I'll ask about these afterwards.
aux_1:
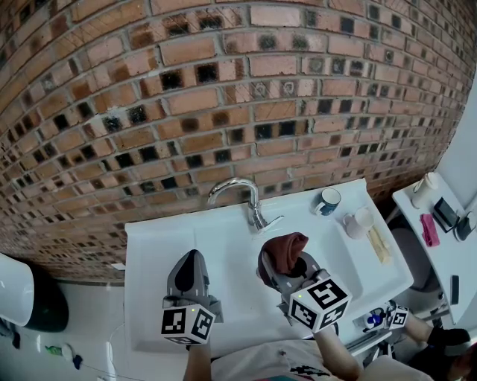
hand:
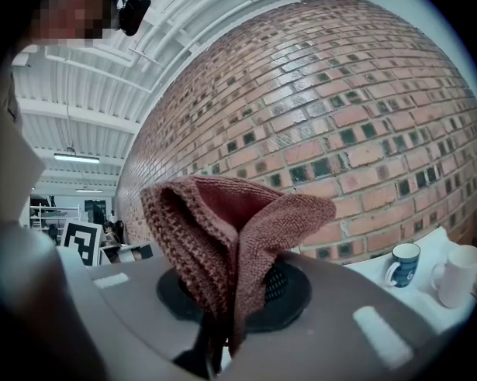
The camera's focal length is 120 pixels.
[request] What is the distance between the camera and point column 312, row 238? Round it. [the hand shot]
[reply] Approximately 30 cm.
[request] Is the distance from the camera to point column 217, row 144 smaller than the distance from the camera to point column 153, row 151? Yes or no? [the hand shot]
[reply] Yes.
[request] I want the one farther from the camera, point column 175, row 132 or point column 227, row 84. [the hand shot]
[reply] Point column 175, row 132.
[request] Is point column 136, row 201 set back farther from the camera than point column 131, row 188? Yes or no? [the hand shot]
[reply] No.
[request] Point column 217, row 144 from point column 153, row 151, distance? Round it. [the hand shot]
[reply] Approximately 82 cm.
